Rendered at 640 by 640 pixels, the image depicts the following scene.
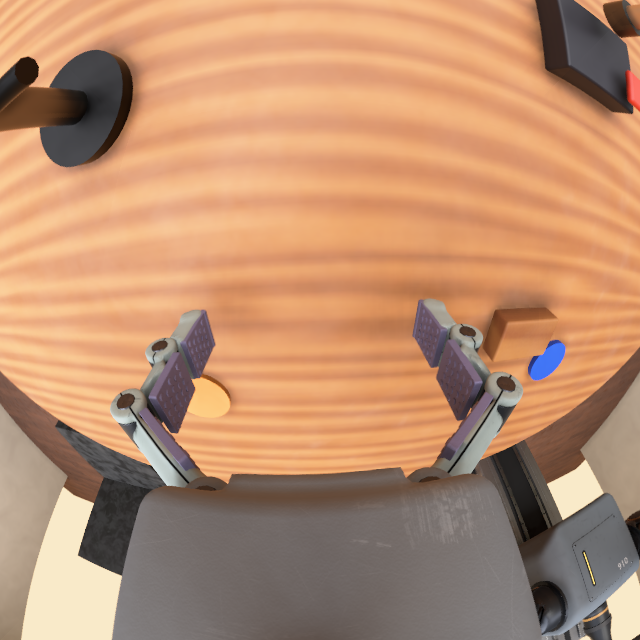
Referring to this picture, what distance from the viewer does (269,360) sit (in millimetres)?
179

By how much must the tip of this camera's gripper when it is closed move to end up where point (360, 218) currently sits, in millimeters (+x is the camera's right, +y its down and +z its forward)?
(24, -51, -8)

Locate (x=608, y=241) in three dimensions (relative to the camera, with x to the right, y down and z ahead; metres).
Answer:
(0.235, -0.064, 0.133)

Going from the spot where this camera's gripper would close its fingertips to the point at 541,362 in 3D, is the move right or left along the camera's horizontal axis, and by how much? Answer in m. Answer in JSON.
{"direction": "right", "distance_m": 0.198}

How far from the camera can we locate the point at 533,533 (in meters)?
0.400

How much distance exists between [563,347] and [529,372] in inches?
1.62

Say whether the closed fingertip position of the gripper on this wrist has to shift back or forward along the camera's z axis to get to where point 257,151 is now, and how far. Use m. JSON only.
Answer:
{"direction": "back", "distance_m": 0.028}

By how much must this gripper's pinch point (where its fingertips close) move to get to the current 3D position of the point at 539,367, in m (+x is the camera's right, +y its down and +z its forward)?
(0.199, 0.041, 0.052)

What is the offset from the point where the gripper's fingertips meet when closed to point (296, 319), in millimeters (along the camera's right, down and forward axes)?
(-10, -1, 23)

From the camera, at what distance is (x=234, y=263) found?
0.466 feet

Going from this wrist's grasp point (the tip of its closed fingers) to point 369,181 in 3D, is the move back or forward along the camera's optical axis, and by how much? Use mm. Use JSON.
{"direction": "back", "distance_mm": 18}

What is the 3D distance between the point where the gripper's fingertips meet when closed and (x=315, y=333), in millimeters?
30

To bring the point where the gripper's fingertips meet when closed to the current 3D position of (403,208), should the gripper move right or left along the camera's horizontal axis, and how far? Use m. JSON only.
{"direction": "right", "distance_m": 0.046}

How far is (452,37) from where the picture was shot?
76 millimetres

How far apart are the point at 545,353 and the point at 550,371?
0.034 metres

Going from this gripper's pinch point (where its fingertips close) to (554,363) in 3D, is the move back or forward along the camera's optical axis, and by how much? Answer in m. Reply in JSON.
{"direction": "forward", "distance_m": 0.052}

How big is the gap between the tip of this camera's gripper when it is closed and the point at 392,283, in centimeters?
5.1

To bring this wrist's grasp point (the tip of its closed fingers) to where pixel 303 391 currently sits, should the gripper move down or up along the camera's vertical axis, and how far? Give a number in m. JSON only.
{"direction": "down", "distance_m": 0.051}

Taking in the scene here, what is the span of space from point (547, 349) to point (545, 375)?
0.038 m

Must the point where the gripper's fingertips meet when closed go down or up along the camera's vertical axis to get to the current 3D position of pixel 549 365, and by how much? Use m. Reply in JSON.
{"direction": "down", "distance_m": 0.041}
